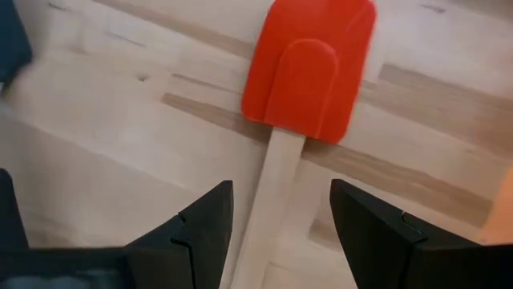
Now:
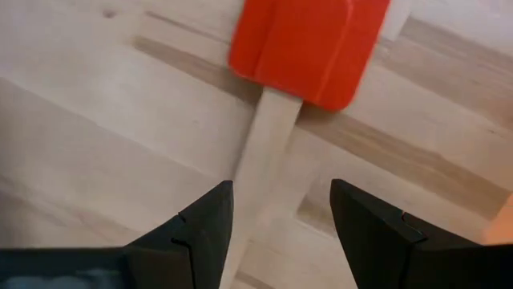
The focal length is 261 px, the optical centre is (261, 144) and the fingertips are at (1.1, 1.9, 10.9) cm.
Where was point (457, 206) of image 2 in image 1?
[448, 217]
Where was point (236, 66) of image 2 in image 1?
[248, 111]
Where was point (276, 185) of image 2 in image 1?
[288, 210]
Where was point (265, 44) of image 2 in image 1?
[271, 93]
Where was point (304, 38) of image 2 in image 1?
[302, 85]
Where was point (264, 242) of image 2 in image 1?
[280, 262]
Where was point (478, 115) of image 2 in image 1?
[453, 137]
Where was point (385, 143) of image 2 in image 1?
[378, 166]
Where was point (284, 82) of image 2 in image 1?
[289, 122]
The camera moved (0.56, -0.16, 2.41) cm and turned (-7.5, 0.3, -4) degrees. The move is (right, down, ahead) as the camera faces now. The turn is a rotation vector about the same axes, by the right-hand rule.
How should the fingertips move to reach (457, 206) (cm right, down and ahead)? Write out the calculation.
In image 1: (448, 217)
Lens distortion: small
Corrected for the turn = (448, 217) rotated by (7.5, -0.3, 4) degrees = (436, 193)
Parallax in x = 436 - 457 = -21 px
Pixels from centre = 436 - 261 = 175 px
Depth = (focal length × move right - pixels from centre × move ahead) / parallax = (261 × 0.56 - 175 × 2.41) / (-21) = (146.16 - 421.75) / (-21) = -275.59 / (-21) = 13.1 cm
Right of the camera ≈ 10.0 cm
Down from the camera ≈ 3.2 cm
Offset = (right, down, depth) - fingertips = (10.0, 3.2, 13.1) - (1.1, 1.9, 10.9) = (8.9, 1.3, 2.2) cm
Between the fingers? no
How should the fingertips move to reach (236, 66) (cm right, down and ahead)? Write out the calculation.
In image 1: (248, 111)
Lens distortion: small
Corrected for the turn = (248, 111) rotated by (7.5, -0.3, 4) degrees = (250, 75)
Parallax in x = 250 - 236 = 14 px
Pixels from centre = 250 - 261 = -11 px
Depth = (focal length × move right - pixels from centre × move ahead) / parallax = (261 × 0.56 - (-11) × 2.41) / 14 = (146.16 - (-26.51)) / 14 = 172.67 / 14 = 12.3 cm
Right of the camera = (x - centre x) × depth / focal length = (236 - 261) × 12.3 / 261 = -1.2 cm
Down from the camera = (y - centre y) × depth / focal length = (66 - 144) × 12.3 / 261 = -3.7 cm
Offset = (right, down, depth) - fingertips = (-1.2, -3.7, 12.3) - (1.1, 1.9, 10.9) = (-2.3, -5.6, 1.4) cm
Between the fingers? no
